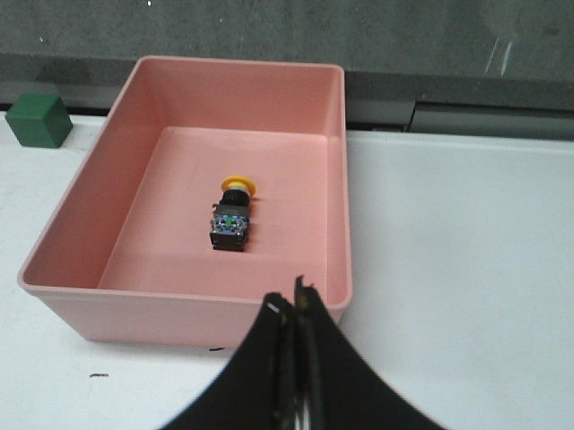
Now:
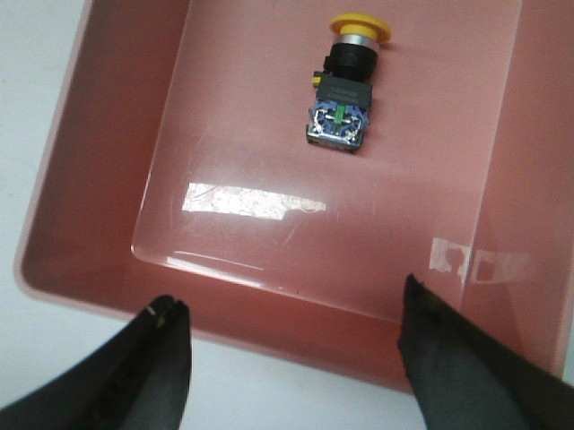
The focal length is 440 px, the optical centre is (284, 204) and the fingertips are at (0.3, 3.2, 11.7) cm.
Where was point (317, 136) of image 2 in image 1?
[216, 233]
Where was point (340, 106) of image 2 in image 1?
[229, 217]
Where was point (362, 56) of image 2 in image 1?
[240, 194]
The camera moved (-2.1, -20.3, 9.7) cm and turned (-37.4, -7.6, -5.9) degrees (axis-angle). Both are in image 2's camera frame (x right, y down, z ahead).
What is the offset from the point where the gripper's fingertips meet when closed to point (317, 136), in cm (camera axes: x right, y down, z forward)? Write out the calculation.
Same point in image 1: (216, 233)
Lens distortion: small
Corrected for the turn = (216, 233) rotated by (37.4, 7.6, 5.9) degrees = (284, -93)
Disparity in y = -93 − 136 = -229 px
Pixels from centre = -93 − 204 = -297 px
Depth = (focal length × move down − pixels from centre × move ahead) / disparity = (440 × (-20.3) − (-297) × 9.7) / (-229) = (-8932 − (-2880.9)) / (-229) = -6051.1 / (-229) = 26.4 cm
Right of the camera = (x − centre x) × depth / focal length = (317 − 284) × 26.4 / 440 = 2.0 cm
Down from the camera = (y − centre y) × depth / focal length = (136 − 204) × 26.4 / 440 = -4.1 cm
From the fingertips = (right, down, depth) − fingertips = (2.0, -4.1, 26.4) − (0.3, 3.2, 11.7) = (1.7, -7.3, 14.7) cm
Would the fingertips close on that exact spot? no
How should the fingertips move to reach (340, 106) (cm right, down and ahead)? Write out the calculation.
Same point in image 1: (229, 217)
Lens distortion: small
Corrected for the turn = (229, 217) rotated by (37.4, 7.6, 5.9) degrees = (300, -115)
Disparity in y = -115 − 106 = -221 px
Pixels from centre = -115 − 204 = -319 px
Depth = (focal length × move down − pixels from centre × move ahead) / disparity = (440 × (-20.3) − (-319) × 9.7) / (-221) = (-8932 − (-3094.3)) / (-221) = -5837.7 / (-221) = 26.4 cm
Right of the camera = (x − centre x) × depth / focal length = (340 − 284) × 26.4 / 440 = 3.4 cm
Down from the camera = (y − centre y) × depth / focal length = (106 − 204) × 26.4 / 440 = -5.9 cm
From the fingertips = (right, down, depth) − fingertips = (3.4, -5.9, 26.4) − (0.3, 3.2, 11.7) = (3.1, -9.1, 14.7) cm
Would the fingertips close on that exact spot? no
